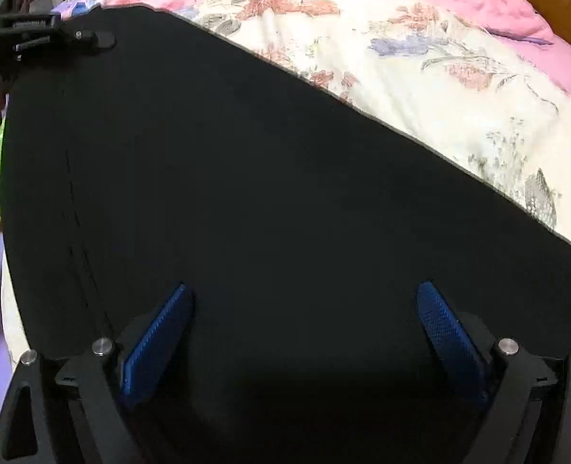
The depth of point <152, 210> is 12.9cm.
The distance separating the black pants at pixel <254, 176> and the floral quilt at pixel <469, 91> is roughly 19.2cm.
Looking at point <523, 40> and point <84, 183>, what sits nearer the lens is point <84, 183>.
The distance from the camera to point <255, 262> is 11.9cm.
The camera's distance to point <286, 150> comes out to 14.6cm.
Of the two, the black pants at pixel <254, 176> and the floral quilt at pixel <469, 91>, the farther is the floral quilt.
The estimated depth of point <228, 224> from the camera is 12.7cm.
